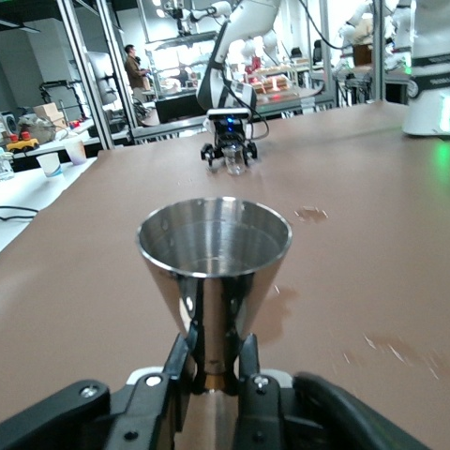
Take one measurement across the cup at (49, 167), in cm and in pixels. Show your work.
True span ≈ 7.7 cm
Edge pixels: (46, 153), (52, 176)
Apparent span = √((52 - 46)² + (176 - 153)²) = 24 px
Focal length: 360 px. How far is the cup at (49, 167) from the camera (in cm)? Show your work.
Depth = focal length × true span / apparent span = 360 × 7.7 / 24 = 115.5 cm
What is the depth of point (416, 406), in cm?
26.6
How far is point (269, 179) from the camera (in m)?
0.816
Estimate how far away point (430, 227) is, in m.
0.502
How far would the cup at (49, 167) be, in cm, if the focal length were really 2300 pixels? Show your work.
Depth = focal length × true span / apparent span = 2300 × 7.7 / 24 = 737.9 cm
